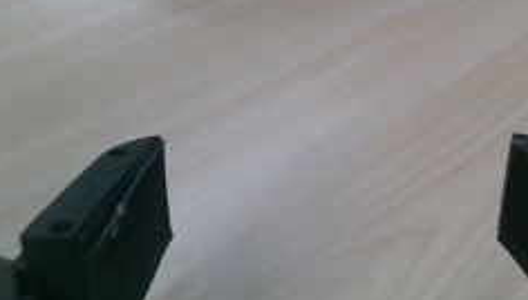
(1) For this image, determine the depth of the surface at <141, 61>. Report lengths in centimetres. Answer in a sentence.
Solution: From where the picture was taken, the surface at <141, 61> is about 17.4 cm away.
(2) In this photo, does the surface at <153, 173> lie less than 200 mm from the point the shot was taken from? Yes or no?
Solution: yes
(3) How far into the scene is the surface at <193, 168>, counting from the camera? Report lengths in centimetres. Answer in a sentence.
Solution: The surface at <193, 168> appears at a camera distance of 15.7 cm.
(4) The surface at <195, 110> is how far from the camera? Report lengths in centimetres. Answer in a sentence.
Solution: In camera coordinates, the surface at <195, 110> has a depth of 16.8 cm.
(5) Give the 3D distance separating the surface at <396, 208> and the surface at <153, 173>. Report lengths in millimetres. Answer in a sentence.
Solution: The segment joining the surface at <396, 208> and the surface at <153, 173> has a length of 97 mm.
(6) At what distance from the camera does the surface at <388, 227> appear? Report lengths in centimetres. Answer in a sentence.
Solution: From the viewpoint of this photo, the surface at <388, 227> is 15.8 cm away.
